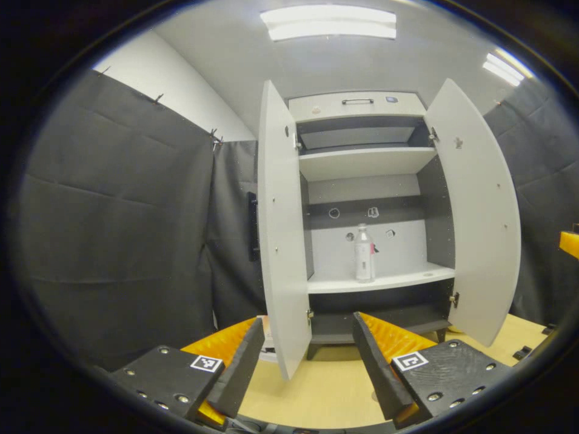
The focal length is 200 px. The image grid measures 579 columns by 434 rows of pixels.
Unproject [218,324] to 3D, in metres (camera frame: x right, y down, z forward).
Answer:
(-0.468, 0.770, 0.999)

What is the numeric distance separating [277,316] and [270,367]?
42.5 centimetres

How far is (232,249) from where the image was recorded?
1113 millimetres

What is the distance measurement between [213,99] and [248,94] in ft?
1.705

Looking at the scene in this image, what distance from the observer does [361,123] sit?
627 millimetres

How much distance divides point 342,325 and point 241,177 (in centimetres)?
114.7

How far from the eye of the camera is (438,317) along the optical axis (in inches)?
17.03

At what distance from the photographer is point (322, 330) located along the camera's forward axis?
55.1 cm

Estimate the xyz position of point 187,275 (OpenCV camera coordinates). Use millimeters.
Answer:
(-566, 355, 909)

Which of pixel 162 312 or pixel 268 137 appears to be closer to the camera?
pixel 268 137

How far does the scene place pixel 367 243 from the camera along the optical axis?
58.4 cm

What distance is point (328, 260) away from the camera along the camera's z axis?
2.676 ft

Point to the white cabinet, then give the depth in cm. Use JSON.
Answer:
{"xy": [359, 107], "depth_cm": 57.8}

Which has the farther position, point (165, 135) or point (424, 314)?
point (165, 135)

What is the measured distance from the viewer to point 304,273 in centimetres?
53.2

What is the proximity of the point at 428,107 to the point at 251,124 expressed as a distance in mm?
2951

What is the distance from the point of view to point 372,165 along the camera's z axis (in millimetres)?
695

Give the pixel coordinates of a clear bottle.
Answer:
[363,261]

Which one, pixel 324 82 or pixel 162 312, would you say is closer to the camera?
pixel 162 312
